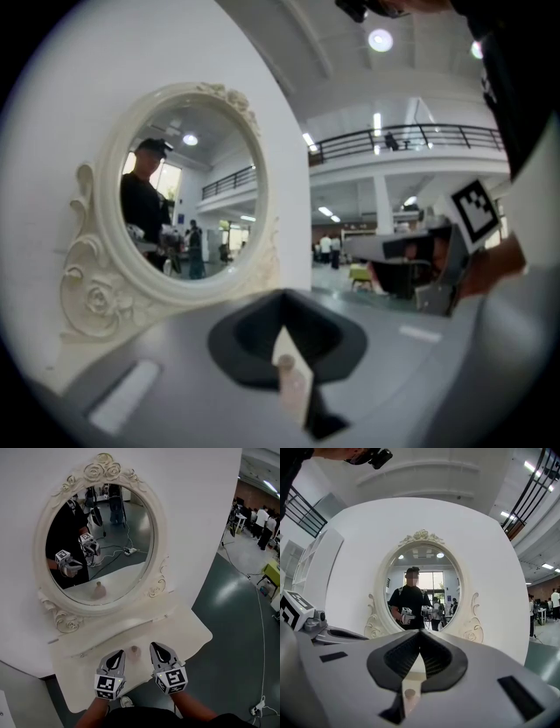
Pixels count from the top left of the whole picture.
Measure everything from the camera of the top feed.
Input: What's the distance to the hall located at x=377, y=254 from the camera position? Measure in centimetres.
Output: 12.5 centimetres
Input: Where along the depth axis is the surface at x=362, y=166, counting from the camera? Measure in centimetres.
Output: 412.9 centimetres
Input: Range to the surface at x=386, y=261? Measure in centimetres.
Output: 11.7 centimetres
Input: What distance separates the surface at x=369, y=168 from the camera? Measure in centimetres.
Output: 404.7 centimetres
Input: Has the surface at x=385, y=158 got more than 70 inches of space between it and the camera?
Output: yes
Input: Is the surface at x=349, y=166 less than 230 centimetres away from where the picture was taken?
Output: no
